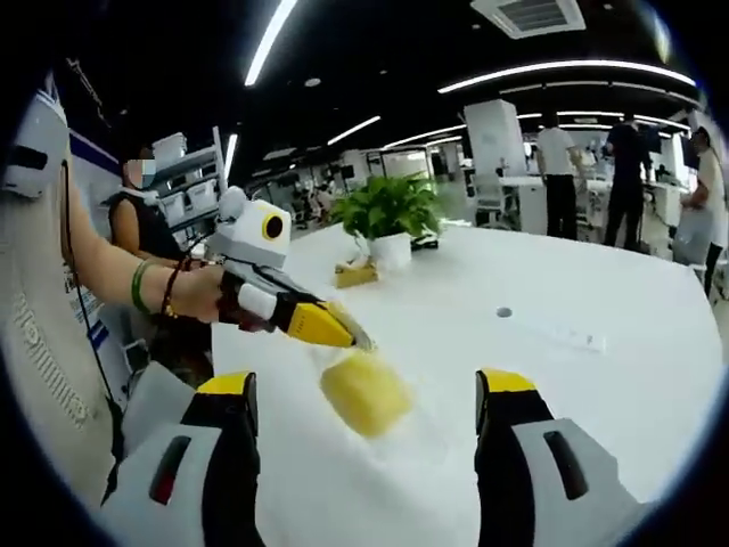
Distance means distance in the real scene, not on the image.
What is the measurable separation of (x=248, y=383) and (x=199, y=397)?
0.082ft

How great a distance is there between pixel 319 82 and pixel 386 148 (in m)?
3.121

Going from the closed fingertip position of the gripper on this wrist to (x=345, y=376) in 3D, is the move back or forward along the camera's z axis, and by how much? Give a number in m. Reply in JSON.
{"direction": "forward", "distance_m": 0.046}

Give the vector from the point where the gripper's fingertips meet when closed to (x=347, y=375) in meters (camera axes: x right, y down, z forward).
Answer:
(-0.026, 0.027, 0.046)

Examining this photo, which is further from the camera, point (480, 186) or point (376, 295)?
point (480, 186)

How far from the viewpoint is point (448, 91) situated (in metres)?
3.286

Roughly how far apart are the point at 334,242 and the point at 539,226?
8.654ft

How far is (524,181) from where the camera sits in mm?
2538

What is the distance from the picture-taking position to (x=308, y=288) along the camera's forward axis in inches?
33.91

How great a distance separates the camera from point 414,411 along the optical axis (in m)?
0.314

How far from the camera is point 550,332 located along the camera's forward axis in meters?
0.362

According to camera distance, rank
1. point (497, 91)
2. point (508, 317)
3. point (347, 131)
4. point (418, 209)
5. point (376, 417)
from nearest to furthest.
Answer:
point (376, 417)
point (508, 317)
point (418, 209)
point (497, 91)
point (347, 131)

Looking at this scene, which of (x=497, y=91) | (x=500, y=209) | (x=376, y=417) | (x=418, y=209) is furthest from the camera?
(x=497, y=91)

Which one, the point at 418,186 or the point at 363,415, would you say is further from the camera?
the point at 418,186

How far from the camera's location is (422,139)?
5.171 meters

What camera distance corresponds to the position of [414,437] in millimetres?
272

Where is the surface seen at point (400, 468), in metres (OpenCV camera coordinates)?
(0.043, 0.257, 0.228)

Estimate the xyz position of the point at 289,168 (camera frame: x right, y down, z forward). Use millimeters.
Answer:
(-2028, -2671, 5730)

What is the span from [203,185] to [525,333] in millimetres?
2628

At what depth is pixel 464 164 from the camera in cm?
496.6

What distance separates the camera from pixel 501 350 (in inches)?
14.77

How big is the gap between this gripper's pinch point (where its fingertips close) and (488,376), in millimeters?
57

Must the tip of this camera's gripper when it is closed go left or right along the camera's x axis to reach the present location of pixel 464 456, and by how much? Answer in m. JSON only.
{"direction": "right", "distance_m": 0.114}

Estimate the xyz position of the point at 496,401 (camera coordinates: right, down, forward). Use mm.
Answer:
(50, 51, 73)

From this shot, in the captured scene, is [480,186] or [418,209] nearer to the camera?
[418,209]

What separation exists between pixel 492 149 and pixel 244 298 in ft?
18.917

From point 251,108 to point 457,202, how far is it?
14.436ft
